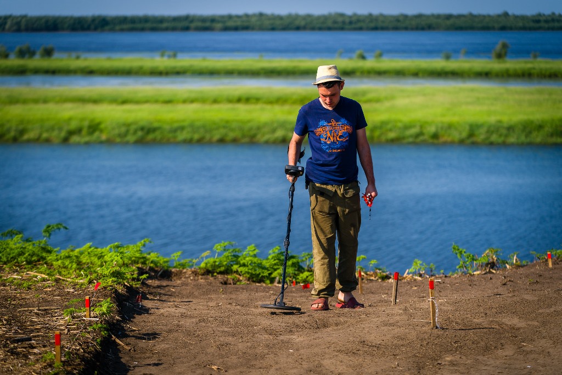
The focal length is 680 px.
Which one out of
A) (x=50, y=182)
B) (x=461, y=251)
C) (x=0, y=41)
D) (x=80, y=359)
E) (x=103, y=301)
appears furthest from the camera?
(x=0, y=41)

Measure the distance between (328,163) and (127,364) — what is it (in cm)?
261

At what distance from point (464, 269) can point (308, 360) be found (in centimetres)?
430

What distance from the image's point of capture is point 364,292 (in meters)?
8.07

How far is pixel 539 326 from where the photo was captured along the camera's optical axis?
5.75 metres

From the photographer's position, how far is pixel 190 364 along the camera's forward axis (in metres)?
5.24

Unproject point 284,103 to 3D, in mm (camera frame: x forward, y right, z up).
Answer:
(39906, 208, 4922)

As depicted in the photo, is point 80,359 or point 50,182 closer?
point 80,359

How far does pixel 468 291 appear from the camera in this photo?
7.48 meters

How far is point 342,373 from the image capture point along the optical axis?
5.04 m

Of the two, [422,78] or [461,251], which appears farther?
[422,78]

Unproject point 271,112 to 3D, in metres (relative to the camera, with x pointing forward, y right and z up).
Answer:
(35.34, -0.47, 3.88)

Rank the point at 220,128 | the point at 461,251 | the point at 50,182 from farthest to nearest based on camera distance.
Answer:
1. the point at 220,128
2. the point at 50,182
3. the point at 461,251

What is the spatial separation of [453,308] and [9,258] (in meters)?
5.29

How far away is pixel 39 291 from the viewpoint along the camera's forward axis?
6.86 meters

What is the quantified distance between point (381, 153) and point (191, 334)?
21880 millimetres

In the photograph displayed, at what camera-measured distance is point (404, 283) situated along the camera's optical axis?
847 centimetres

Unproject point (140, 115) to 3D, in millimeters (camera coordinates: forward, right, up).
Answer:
(35406, -7297, 3741)

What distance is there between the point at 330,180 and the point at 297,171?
1.10 ft

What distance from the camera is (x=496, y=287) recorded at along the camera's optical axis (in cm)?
741

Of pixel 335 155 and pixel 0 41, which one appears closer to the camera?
pixel 335 155

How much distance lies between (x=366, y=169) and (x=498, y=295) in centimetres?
183

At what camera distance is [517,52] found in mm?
52125
